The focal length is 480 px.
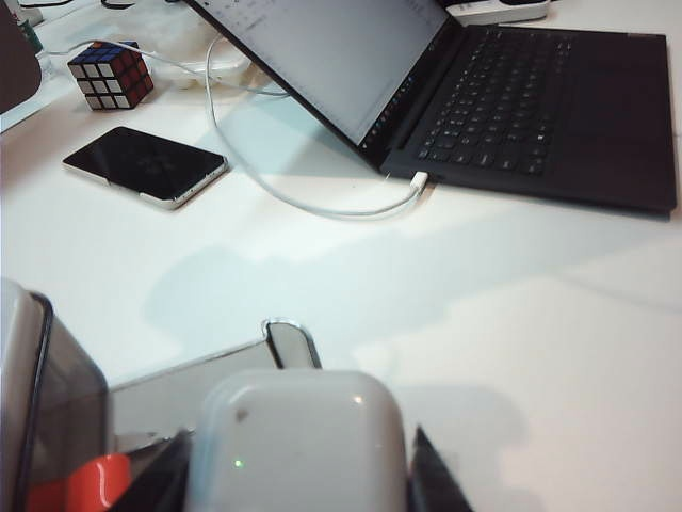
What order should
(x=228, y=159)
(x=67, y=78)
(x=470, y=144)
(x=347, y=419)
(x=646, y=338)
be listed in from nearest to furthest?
(x=347, y=419) < (x=646, y=338) < (x=470, y=144) < (x=228, y=159) < (x=67, y=78)

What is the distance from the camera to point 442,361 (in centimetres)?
28.1

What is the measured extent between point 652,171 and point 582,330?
0.505ft

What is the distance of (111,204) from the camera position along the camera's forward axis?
0.43 meters

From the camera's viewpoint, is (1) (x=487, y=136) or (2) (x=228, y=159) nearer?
(1) (x=487, y=136)

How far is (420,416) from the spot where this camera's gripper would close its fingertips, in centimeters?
17.7

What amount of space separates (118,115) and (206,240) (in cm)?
27.4

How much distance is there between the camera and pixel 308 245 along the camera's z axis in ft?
1.20

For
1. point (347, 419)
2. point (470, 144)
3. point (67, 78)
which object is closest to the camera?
point (347, 419)

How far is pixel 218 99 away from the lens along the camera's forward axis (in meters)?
0.56

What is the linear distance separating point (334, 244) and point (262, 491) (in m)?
0.28

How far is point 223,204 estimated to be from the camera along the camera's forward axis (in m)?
0.41

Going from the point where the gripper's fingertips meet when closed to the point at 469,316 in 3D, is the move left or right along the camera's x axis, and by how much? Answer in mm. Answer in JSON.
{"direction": "right", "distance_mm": 83}

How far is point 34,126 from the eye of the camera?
56.2 cm

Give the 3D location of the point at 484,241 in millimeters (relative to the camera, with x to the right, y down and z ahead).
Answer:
(96, -11, 345)

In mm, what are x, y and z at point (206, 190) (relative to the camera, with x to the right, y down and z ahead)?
(-128, -60, 431)

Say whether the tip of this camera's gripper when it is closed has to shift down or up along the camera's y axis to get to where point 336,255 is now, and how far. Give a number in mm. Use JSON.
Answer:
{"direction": "up", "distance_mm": 39}

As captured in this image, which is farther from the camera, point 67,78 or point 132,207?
point 67,78

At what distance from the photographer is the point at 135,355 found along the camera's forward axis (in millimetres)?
311

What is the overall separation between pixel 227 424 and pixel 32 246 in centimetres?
39.6

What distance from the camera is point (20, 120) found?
1.903 feet

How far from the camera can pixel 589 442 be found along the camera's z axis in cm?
23.9

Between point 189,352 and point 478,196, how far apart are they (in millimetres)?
241

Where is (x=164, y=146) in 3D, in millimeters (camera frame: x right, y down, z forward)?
(-181, -108, 473)

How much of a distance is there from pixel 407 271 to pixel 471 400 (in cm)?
10.2

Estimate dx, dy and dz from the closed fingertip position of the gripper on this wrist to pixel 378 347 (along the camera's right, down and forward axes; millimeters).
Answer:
(27, 16, 198)

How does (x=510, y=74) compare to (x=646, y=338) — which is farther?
(x=510, y=74)
